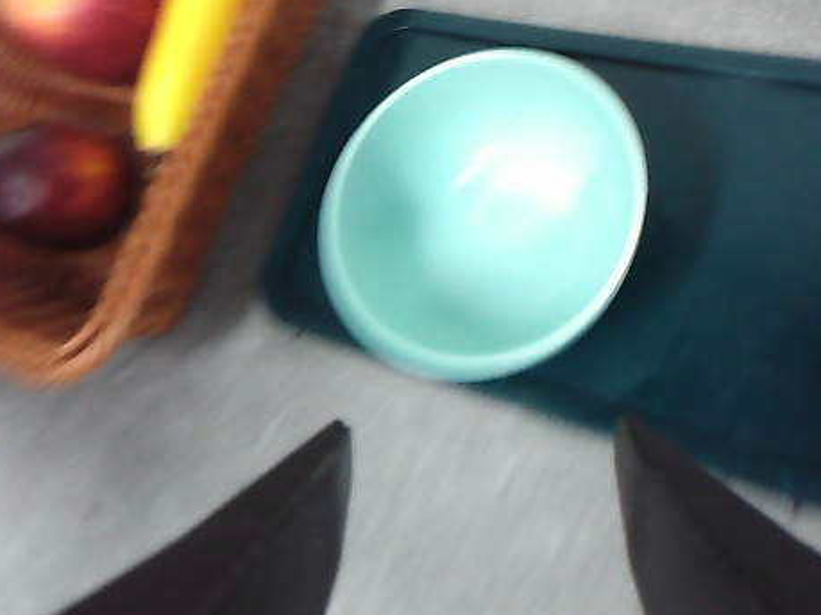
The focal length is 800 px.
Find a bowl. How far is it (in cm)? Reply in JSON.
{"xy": [485, 210], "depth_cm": 34.3}
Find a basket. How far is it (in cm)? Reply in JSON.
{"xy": [161, 265], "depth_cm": 33.4}
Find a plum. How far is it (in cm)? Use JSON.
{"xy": [54, 183], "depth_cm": 35.6}
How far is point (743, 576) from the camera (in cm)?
7.8
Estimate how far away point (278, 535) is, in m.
0.090
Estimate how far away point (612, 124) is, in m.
0.286
